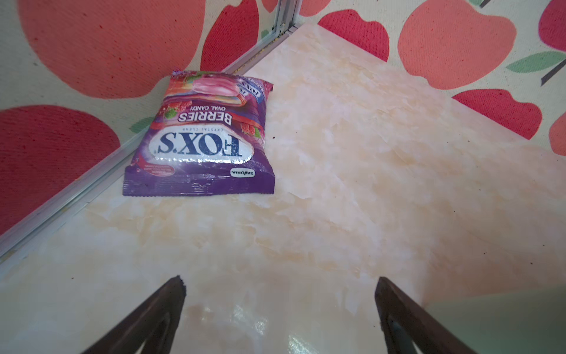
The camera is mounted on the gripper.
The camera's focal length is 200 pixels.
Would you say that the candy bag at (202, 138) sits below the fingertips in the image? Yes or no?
no
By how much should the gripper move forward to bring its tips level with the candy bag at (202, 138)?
~0.116 metres
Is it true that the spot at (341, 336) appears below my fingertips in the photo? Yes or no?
yes
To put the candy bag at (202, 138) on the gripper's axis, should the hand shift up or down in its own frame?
up
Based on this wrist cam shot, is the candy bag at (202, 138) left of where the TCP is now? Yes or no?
yes
